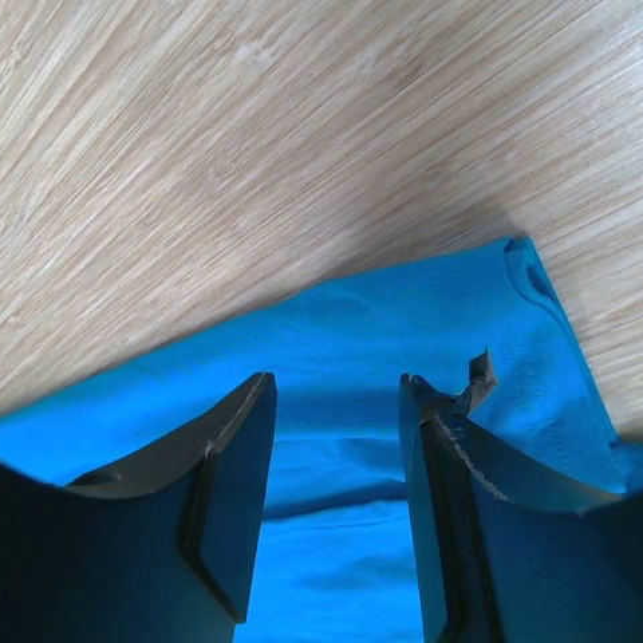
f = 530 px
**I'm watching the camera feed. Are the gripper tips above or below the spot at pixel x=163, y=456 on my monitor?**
above

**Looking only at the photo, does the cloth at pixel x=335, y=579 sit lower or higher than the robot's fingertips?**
lower

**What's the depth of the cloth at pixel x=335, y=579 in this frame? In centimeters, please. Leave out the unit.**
26.1

